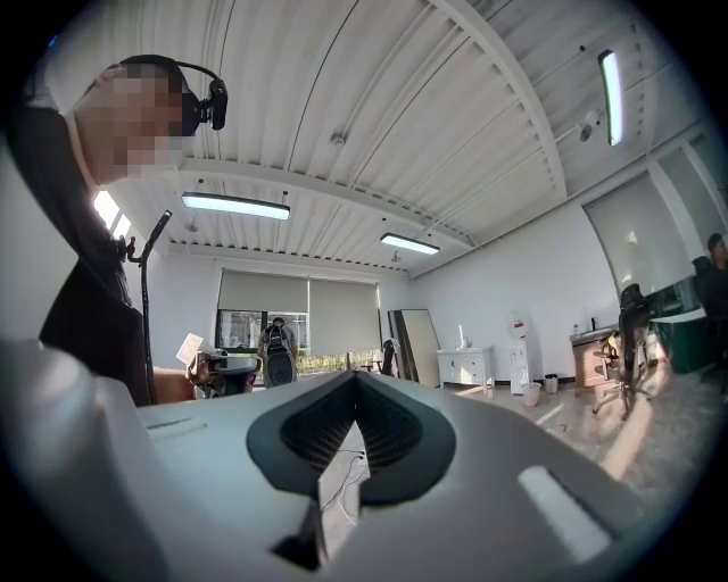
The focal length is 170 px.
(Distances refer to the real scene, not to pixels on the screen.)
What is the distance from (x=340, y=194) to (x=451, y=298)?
134.30 inches

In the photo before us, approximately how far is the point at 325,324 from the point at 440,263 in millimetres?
3091

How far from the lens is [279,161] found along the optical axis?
149.6 cm

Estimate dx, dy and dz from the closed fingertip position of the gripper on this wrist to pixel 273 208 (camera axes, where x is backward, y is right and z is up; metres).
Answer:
(-1.579, -0.920, 0.912)

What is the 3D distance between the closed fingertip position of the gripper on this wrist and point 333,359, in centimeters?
388.7

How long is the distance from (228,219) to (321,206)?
4.947 feet

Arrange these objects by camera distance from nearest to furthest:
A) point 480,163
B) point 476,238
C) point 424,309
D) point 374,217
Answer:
point 480,163, point 374,217, point 476,238, point 424,309

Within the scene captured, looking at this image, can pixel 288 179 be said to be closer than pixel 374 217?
Yes

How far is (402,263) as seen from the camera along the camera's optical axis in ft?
14.34

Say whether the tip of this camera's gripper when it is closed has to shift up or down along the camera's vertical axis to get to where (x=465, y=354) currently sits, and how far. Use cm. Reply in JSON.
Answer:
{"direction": "down", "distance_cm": 125.0}

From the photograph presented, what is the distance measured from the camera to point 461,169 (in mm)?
1661

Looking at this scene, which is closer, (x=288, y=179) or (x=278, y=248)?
(x=288, y=179)

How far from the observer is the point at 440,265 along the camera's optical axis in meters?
4.14

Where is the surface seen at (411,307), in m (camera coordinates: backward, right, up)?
(-4.722, 1.515, -0.598)

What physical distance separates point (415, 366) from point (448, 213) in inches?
121.04

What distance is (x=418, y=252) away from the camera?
380.6cm

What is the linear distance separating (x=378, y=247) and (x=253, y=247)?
2.53 meters

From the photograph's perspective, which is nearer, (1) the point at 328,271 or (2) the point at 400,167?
(2) the point at 400,167

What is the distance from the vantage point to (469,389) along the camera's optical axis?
274.6cm

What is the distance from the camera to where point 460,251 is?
345.8cm

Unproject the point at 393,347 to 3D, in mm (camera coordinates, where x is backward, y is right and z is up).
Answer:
(-3163, 678, -1175)

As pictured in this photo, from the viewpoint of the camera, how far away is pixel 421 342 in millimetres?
3767

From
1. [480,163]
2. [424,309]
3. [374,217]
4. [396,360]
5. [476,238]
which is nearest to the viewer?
[480,163]

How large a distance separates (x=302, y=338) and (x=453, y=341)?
3415 millimetres

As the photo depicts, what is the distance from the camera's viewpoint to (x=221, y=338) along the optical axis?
2.73 metres

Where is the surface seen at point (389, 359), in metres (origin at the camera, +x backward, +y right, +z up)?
(-3.094, 0.606, -1.402)

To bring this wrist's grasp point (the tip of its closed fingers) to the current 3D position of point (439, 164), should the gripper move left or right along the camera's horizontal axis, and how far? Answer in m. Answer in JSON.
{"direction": "right", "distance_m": 0.946}
